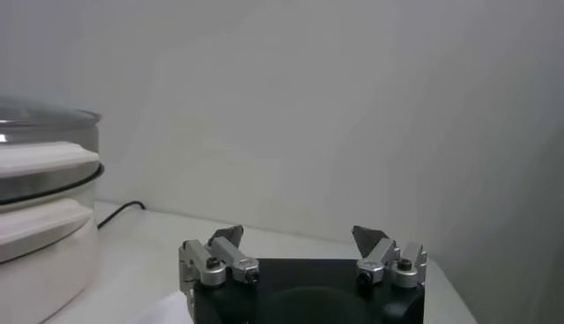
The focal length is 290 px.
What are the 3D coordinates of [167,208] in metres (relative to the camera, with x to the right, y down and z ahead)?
(-0.265, 0.097, 0.659)

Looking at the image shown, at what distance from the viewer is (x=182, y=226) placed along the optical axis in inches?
23.37

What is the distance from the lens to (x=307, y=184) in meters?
0.591

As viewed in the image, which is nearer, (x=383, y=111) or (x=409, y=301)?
(x=409, y=301)

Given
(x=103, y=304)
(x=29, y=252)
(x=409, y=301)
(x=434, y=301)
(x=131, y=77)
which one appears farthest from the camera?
(x=131, y=77)

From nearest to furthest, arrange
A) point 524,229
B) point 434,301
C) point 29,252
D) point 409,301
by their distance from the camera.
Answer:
point 409,301 < point 29,252 < point 434,301 < point 524,229

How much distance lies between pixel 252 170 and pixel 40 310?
0.385m

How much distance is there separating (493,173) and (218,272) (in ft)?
1.834

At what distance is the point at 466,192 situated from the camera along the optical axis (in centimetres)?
53.7

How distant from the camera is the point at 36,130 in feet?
0.875

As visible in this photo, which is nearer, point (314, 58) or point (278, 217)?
point (314, 58)

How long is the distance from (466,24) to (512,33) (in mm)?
72

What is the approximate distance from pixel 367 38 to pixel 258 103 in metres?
0.234

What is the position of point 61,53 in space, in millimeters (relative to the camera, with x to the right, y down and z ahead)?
(-498, -249, 643)

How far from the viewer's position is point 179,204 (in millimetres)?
653

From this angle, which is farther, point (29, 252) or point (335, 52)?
point (335, 52)

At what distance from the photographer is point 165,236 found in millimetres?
541

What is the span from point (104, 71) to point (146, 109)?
4.99 inches

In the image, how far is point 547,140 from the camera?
0.497 metres

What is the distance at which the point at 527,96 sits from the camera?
1.607 ft

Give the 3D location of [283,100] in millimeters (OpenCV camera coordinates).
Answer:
(-4, -126, 569)

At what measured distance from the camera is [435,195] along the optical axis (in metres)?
0.548

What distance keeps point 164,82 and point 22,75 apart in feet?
1.181
